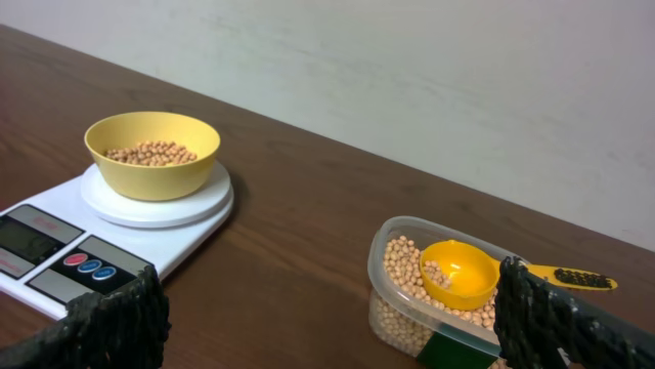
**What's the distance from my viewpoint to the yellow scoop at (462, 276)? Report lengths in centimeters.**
31.1

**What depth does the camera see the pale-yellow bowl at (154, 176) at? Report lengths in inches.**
11.3

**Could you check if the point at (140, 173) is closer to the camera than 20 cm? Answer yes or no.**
No

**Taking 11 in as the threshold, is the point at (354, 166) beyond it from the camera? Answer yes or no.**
Yes

